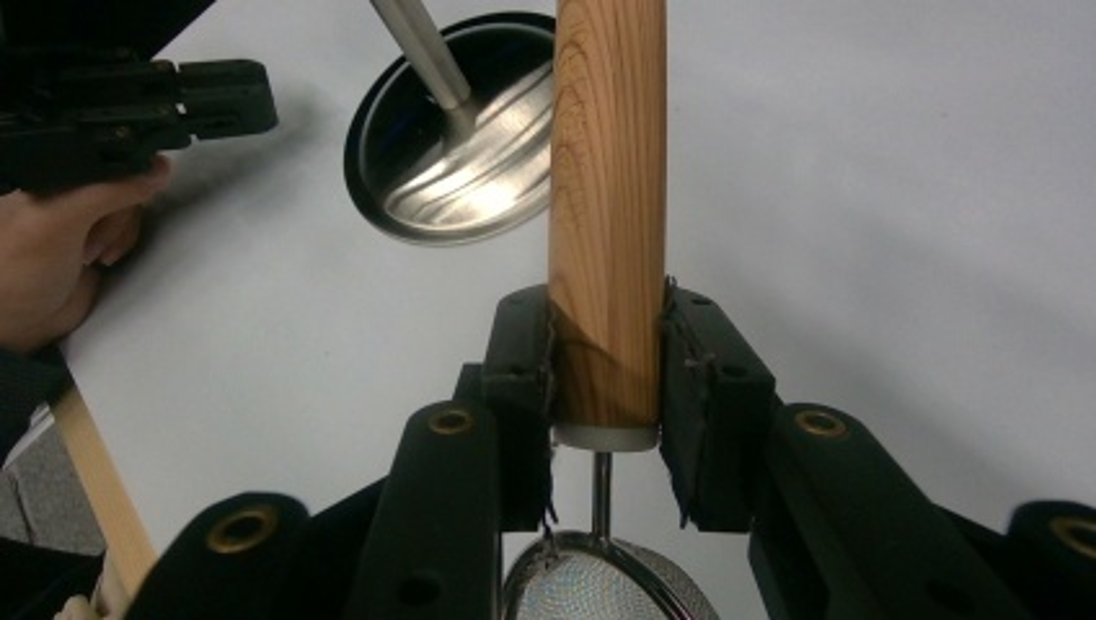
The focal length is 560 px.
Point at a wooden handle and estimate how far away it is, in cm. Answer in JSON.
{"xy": [606, 236], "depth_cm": 9.7}
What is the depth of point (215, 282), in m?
0.30
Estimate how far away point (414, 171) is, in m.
0.29
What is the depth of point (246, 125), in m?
0.29
